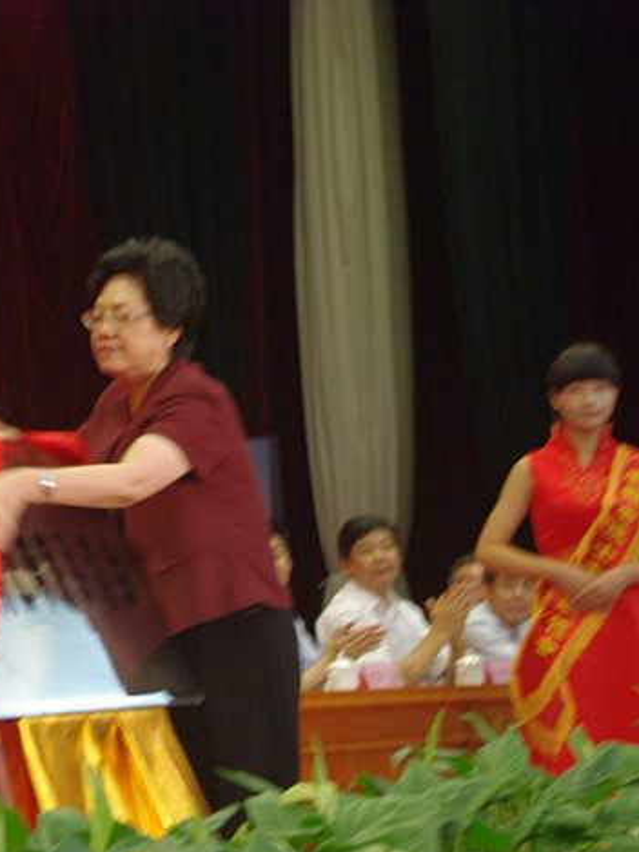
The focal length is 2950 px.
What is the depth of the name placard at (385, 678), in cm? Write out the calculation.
Edge pixels: (359, 676), (402, 676)
True span ≈ 12.6 cm
Apparent span = 402 - 359 = 43 px
Depth = focal length × true span / apparent span = 2950 × 12.6 / 43 = 864.4 cm
